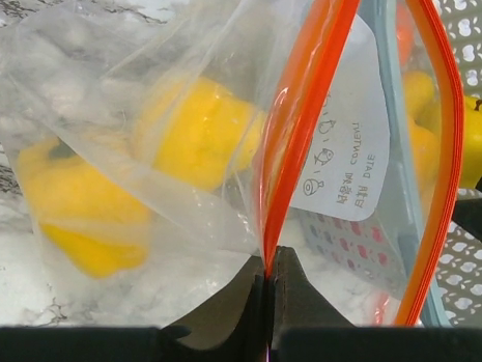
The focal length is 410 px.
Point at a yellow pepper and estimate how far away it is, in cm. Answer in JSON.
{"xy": [96, 240], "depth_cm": 27.6}
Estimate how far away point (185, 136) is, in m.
0.25
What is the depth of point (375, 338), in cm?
3.3
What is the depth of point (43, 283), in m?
0.28
